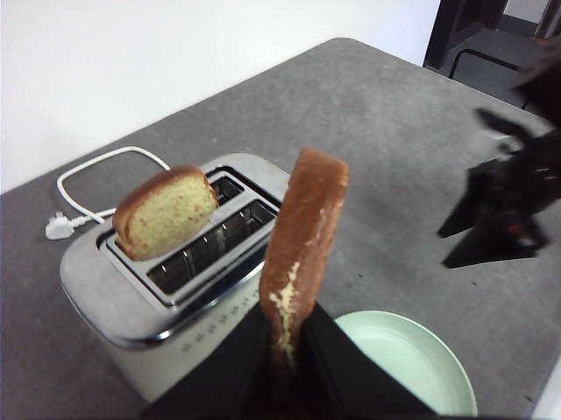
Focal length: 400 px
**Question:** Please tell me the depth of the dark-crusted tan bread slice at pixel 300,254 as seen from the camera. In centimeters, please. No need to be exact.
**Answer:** Approximately 10 centimetres

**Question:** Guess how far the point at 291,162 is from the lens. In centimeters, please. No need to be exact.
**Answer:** Approximately 76 centimetres

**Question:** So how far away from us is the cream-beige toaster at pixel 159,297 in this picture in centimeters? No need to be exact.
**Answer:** Approximately 35 centimetres

